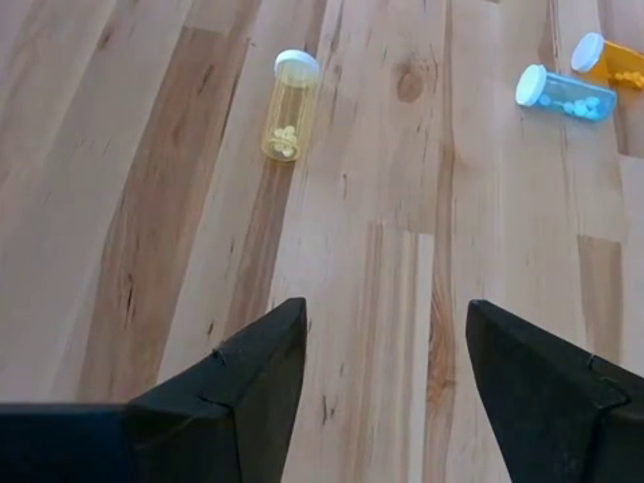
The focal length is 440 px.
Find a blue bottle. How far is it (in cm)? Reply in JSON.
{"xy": [565, 93], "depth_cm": 29.3}
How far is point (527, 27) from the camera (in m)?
0.333
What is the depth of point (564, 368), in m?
0.070
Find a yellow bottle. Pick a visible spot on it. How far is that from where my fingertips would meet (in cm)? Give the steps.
Where the fingertips would meet: pixel (396, 321), depth ~ 11.0 cm
Yellow bottle: pixel (289, 103), depth ~ 27.0 cm
Ahead = object depth - fingertip depth = 27.0 - 11.0 = 16.0 cm
Right of the fingertips ~ -5.2 cm
Down from the fingertips ~ -10.7 cm
Straight-line distance = sqrt(ahead**2 + right**2 + down**2) = sqrt(16.0**2 + (-5.2)**2 + (-10.7)**2) = 19.9 cm
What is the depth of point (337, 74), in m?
0.285
